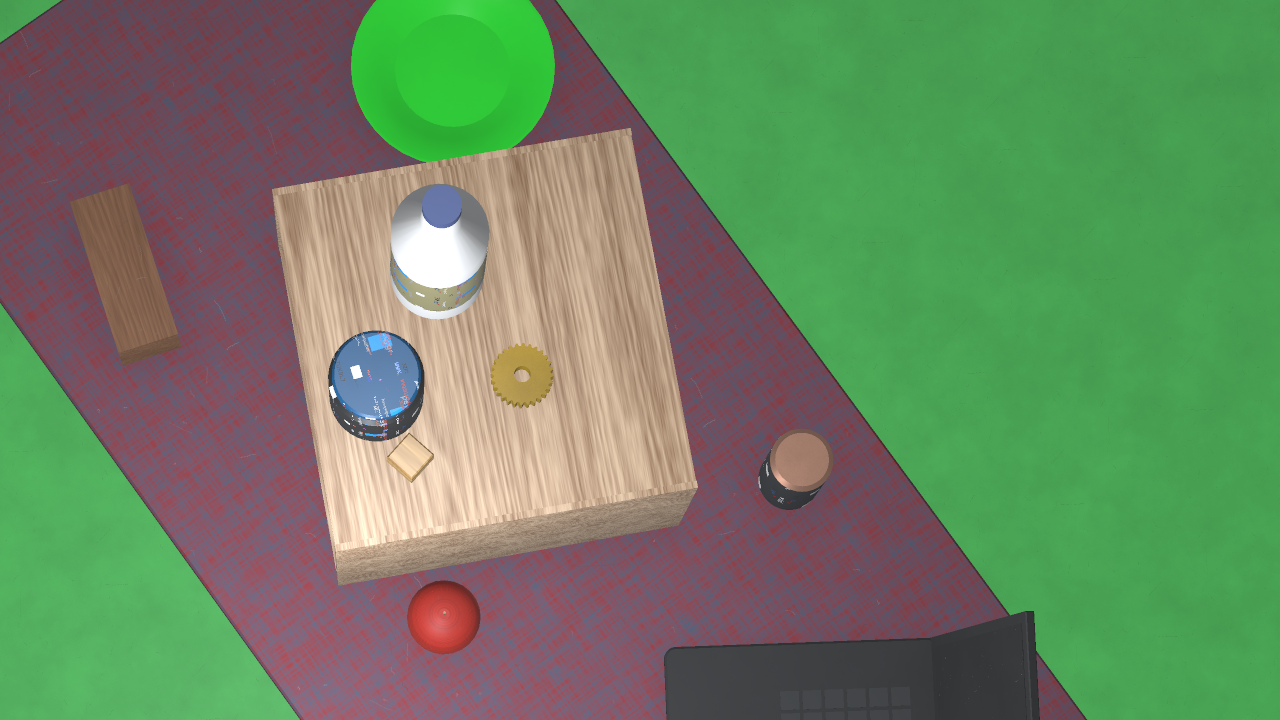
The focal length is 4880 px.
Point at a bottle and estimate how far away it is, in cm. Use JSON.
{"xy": [438, 251], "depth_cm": 372.5}
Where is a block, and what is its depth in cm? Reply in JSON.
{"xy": [125, 274], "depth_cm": 412.1}
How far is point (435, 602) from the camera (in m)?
4.110
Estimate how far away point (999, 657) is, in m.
4.025
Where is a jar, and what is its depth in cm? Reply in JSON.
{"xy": [376, 385], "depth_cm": 381.4}
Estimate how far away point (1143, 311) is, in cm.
497.0
